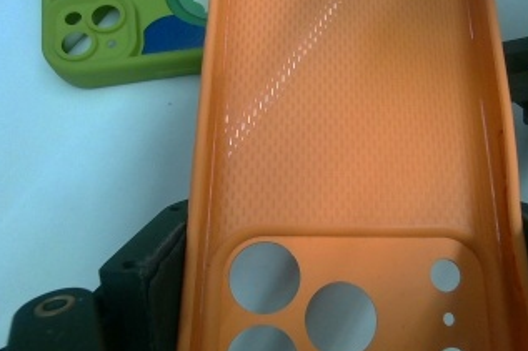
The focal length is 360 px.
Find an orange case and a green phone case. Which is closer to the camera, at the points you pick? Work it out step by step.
Orange case: pixel (355, 165), depth: about 8.3 cm
Green phone case: pixel (120, 39), depth: about 16.0 cm
Compare the depths: 8.3 < 16.0
Closer to the camera: orange case
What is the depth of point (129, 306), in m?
0.06
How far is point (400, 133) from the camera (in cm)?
8.6
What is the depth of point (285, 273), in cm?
15.3
